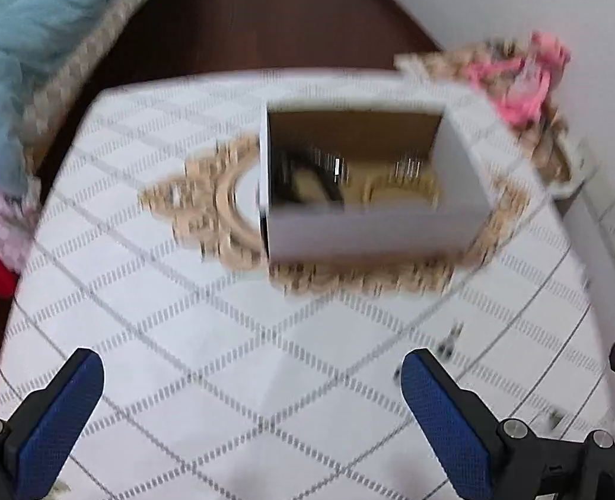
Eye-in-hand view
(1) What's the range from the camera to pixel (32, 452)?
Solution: about 0.053 meters
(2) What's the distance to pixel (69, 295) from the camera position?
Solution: about 0.265 meters
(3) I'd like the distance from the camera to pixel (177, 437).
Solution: about 0.218 meters
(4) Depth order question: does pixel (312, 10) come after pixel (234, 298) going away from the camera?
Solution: yep
